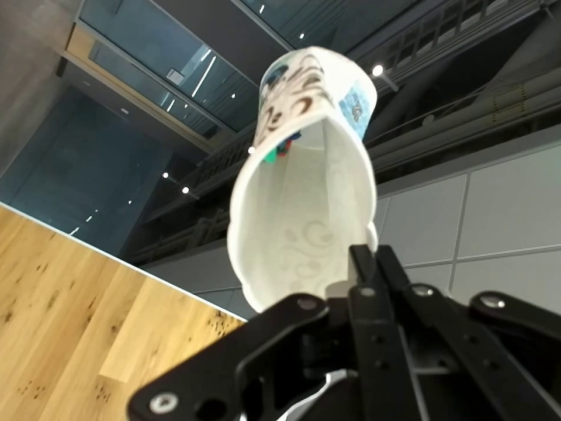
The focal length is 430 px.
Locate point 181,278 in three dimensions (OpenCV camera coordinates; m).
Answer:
(-0.990, 0.677, 4.325)

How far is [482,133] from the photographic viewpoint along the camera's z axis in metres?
2.258

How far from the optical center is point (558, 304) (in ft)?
4.607

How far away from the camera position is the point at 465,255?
72.17 inches

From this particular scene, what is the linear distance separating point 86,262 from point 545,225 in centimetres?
170.8

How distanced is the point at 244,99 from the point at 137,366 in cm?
382.3

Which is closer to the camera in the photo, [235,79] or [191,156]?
[235,79]

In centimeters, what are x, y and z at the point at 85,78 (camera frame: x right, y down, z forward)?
(-212.1, -144.0, 474.8)

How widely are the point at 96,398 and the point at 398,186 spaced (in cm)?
183.9

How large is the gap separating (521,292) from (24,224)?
5.747 ft

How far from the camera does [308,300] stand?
0.118 meters

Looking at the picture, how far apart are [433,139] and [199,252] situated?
2.610 metres

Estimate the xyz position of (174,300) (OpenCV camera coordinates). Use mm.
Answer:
(-408, 346, 1665)

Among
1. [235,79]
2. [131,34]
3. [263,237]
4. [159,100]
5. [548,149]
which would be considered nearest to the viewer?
[263,237]

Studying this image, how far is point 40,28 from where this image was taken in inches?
136.31

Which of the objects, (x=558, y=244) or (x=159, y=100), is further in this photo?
(x=159, y=100)

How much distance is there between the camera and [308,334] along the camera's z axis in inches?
4.47

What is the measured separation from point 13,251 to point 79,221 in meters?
3.751

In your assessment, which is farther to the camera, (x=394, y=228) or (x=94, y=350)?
(x=394, y=228)

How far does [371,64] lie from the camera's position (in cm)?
337.9

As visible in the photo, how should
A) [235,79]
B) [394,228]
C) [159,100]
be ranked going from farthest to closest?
[159,100] → [235,79] → [394,228]

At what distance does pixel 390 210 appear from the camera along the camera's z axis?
2.435 metres

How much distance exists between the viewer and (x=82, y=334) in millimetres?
1500
